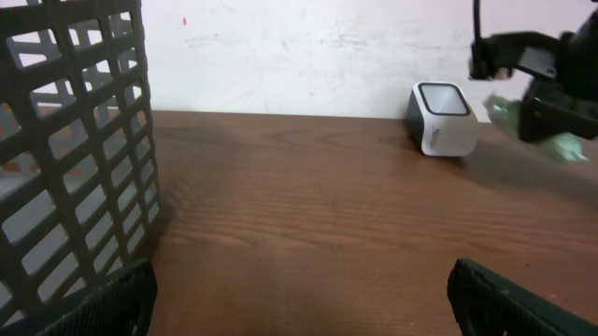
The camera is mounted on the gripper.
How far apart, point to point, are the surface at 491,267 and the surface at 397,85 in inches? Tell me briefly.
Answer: Just about 14.7 inches.
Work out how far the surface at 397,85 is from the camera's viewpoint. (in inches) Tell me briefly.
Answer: Somewhere near 22.5 inches.
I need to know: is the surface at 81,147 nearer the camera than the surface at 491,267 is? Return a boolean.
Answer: true
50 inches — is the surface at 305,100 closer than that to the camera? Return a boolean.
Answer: true
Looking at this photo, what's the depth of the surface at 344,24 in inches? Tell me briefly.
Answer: It's about 20.4 inches away.
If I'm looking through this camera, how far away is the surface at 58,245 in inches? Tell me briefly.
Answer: About 6.6 inches from the camera.
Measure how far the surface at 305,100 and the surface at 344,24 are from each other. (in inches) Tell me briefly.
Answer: Around 5.9 inches, point to point.
